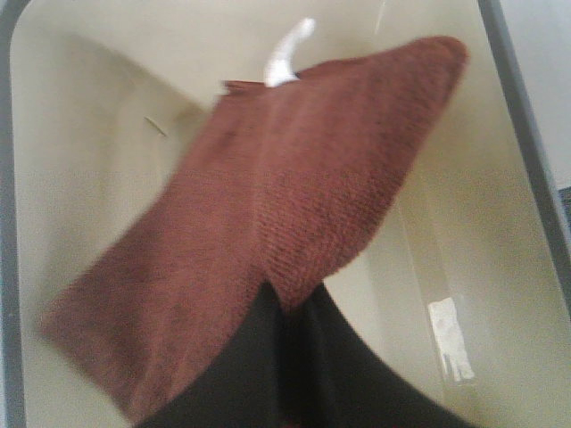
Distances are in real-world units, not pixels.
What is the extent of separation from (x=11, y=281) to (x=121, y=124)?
18.0 centimetres

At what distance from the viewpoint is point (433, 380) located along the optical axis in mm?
379

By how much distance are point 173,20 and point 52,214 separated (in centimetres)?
14.9

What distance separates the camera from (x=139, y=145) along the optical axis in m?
0.392

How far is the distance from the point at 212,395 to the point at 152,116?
37.6 cm

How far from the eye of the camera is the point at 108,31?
0.955ft

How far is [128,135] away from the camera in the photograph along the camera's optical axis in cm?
37.2

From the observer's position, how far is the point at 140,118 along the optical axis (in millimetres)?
396

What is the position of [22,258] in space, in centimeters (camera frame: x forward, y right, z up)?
(21.8, -12.7, -2.9)

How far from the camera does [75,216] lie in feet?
0.886

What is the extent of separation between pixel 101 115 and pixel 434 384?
341 millimetres

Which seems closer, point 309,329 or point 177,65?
point 309,329

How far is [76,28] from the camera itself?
274 millimetres

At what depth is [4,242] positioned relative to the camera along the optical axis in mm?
210

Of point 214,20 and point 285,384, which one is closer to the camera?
point 285,384

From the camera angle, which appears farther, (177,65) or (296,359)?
(177,65)

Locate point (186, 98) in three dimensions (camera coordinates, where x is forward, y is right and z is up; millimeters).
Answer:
(400, -88, 90)

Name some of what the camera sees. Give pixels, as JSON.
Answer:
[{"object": "rust-brown folded terry towel", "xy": [268, 205]}]
